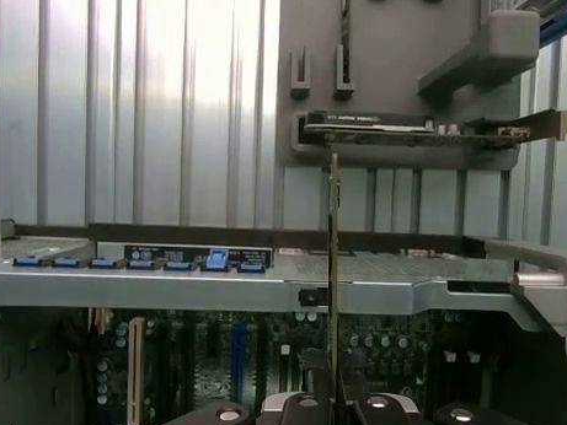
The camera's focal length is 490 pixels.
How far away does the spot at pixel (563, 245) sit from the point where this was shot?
42.2 cm
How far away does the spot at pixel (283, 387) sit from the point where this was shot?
39.9 cm
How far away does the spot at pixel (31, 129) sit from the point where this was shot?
40.9 cm
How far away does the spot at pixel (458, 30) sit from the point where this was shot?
40.5 cm
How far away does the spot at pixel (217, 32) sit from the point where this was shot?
41.1 cm
